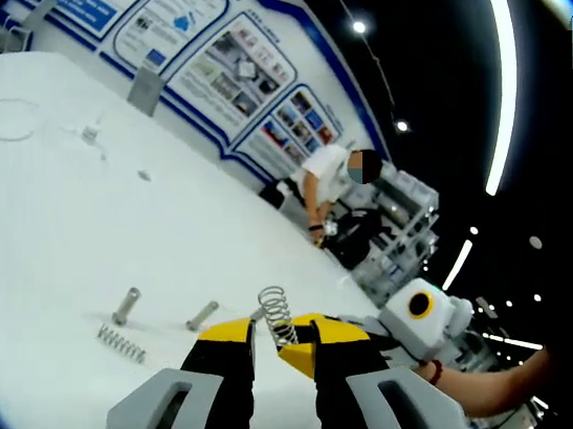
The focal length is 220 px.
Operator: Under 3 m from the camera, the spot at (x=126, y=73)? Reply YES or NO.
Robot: YES
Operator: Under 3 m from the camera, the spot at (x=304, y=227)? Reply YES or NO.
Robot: YES
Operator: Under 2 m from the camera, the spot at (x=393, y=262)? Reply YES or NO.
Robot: NO
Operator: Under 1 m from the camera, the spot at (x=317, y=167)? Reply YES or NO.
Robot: NO
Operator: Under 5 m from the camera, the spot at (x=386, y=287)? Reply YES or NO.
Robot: YES
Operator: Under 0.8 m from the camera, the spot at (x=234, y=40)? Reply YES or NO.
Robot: NO
